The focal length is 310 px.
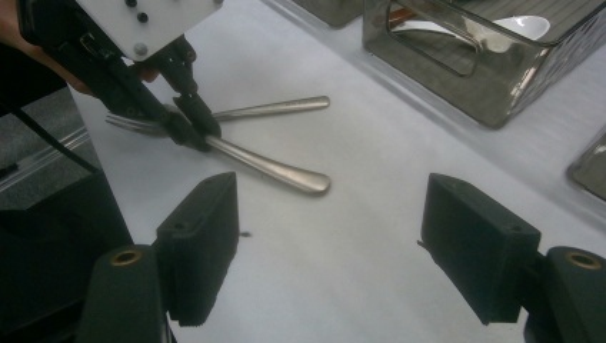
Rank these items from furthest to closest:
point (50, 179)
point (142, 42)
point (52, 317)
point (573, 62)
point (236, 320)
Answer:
point (50, 179) → point (573, 62) → point (52, 317) → point (236, 320) → point (142, 42)

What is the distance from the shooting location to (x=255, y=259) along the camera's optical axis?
0.208m

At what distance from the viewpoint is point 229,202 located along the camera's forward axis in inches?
3.51

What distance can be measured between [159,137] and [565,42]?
0.301m

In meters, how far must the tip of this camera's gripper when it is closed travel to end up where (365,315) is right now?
0.108

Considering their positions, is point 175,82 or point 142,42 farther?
point 175,82

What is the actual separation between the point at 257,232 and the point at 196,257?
15.3cm

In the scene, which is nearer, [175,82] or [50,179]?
[175,82]

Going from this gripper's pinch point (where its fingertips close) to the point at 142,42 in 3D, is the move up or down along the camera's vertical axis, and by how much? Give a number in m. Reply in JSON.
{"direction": "up", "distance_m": 0.069}

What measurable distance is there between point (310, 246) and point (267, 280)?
0.035 m

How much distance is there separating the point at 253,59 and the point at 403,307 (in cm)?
26.3

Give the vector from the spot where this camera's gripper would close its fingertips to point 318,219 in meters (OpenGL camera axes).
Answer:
(0.002, -0.027, -0.105)

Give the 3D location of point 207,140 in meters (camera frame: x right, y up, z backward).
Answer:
(-0.078, 0.025, -0.255)

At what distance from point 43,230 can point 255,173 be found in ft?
0.633

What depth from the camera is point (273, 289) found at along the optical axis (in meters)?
0.196

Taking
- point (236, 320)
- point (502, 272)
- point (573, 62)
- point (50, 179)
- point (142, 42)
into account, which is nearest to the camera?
point (502, 272)

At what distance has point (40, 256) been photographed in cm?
24.1

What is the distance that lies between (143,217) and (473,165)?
0.249 meters

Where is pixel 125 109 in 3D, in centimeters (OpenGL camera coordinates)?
(-11.6, 4.1, -20.2)

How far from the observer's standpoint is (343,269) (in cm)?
19.7

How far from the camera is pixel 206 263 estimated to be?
72 mm

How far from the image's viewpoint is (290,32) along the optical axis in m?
0.334

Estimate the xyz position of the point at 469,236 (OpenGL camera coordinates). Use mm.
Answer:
(43, -17, -79)

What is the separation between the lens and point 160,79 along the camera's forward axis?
321 mm

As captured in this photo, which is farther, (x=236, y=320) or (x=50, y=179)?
(x=50, y=179)

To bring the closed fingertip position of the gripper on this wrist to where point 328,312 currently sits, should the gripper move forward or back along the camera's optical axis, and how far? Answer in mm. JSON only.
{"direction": "forward", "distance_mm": 73}

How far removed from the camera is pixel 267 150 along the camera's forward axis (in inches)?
10.04
